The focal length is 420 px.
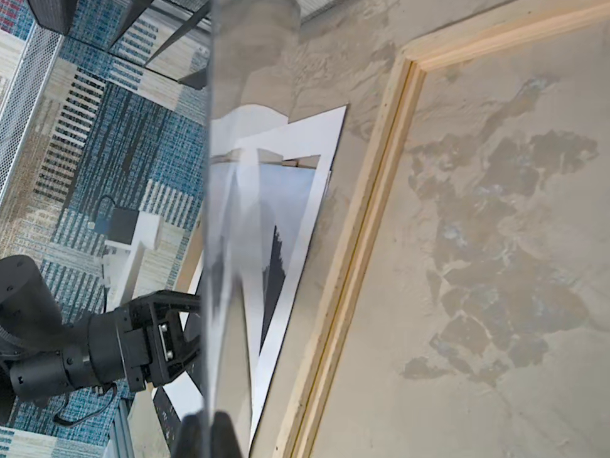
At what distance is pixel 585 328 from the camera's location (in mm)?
251

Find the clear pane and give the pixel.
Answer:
[221,152]

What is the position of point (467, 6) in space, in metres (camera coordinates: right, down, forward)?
(0.129, -0.174, 0.381)

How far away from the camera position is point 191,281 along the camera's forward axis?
721 mm

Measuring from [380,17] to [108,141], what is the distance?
0.555m

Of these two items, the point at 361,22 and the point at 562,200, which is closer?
the point at 562,200

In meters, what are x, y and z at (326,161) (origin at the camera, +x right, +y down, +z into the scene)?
(0.018, -0.070, 0.482)

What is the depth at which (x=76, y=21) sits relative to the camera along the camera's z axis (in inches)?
27.85

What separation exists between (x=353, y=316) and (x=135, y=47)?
0.666 m

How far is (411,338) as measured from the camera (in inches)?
12.92

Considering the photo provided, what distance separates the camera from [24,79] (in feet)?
2.169

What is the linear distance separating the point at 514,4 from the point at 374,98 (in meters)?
0.140

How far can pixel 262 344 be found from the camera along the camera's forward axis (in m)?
0.482

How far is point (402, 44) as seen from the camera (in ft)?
1.434

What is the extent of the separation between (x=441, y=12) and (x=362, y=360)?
0.292 m

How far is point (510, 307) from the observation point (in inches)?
11.11

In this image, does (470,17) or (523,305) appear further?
(470,17)

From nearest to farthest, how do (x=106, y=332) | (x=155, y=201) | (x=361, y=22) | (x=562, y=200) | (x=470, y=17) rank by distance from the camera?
(x=562, y=200), (x=106, y=332), (x=470, y=17), (x=361, y=22), (x=155, y=201)
